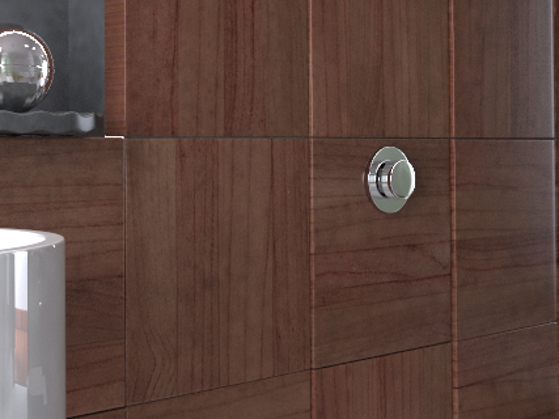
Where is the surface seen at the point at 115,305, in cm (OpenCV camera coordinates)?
(-19, 11, 137)

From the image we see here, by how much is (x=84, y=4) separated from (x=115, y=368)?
0.44 metres

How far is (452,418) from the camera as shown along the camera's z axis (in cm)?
183

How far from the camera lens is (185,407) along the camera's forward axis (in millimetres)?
1453

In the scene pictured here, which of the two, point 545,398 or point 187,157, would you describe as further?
point 545,398

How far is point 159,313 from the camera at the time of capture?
1.42m

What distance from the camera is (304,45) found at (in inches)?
62.3

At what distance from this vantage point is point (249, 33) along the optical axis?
1.51m

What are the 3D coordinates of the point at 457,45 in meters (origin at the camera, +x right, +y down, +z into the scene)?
(0.28, -0.26, 1.81)

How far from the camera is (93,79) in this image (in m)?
1.42

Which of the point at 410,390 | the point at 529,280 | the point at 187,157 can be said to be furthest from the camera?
the point at 529,280

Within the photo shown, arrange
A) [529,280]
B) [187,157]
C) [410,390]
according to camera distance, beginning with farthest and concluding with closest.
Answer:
[529,280]
[410,390]
[187,157]

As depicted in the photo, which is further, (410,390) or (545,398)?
(545,398)

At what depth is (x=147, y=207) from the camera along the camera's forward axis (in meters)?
1.40

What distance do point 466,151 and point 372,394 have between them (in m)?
0.42

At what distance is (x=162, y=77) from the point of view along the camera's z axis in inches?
55.5

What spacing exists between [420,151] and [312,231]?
0.26 meters

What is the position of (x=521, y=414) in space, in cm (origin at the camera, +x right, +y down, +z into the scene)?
(40, 34, 196)

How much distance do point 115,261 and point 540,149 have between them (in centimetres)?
90

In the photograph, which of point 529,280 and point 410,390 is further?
point 529,280

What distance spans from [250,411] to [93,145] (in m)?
0.43

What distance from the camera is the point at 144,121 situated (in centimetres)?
139

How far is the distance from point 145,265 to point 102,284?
0.22 ft
